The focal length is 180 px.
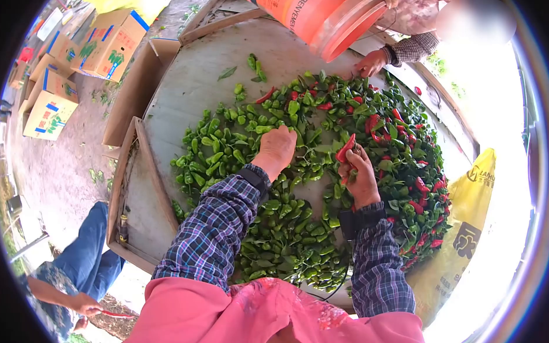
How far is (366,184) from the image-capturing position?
34.6 cm

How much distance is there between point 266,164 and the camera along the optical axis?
0.365m

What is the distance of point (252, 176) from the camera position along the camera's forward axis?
1.053 ft

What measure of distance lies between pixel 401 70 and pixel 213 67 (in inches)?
29.45

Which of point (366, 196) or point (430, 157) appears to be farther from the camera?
point (430, 157)

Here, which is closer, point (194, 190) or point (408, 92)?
point (194, 190)

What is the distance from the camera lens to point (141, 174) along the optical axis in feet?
1.412

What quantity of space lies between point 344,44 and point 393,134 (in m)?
0.345

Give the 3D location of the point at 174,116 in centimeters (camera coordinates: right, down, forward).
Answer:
(-29.0, -15.9, 44.4)

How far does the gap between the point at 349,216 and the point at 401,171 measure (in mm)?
218

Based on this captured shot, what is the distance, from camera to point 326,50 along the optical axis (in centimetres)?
34.8

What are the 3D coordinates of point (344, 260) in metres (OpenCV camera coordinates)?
(0.229, 0.289, 0.500)

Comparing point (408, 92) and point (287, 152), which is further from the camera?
point (408, 92)

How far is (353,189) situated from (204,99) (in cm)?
45.5

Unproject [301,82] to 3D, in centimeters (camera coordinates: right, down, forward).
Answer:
(8.2, -26.1, 47.8)

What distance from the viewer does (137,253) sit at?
1.326 feet

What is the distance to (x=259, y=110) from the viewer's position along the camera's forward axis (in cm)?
48.1

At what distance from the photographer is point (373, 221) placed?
0.330 meters

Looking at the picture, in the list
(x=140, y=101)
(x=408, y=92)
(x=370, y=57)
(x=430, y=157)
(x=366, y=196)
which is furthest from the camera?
(x=140, y=101)

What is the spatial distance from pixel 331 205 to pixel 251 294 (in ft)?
1.107

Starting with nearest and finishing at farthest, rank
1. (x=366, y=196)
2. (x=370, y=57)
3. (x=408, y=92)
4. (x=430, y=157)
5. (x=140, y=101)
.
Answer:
(x=366, y=196)
(x=430, y=157)
(x=370, y=57)
(x=408, y=92)
(x=140, y=101)

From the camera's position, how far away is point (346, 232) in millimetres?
359

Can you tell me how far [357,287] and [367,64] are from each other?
632mm
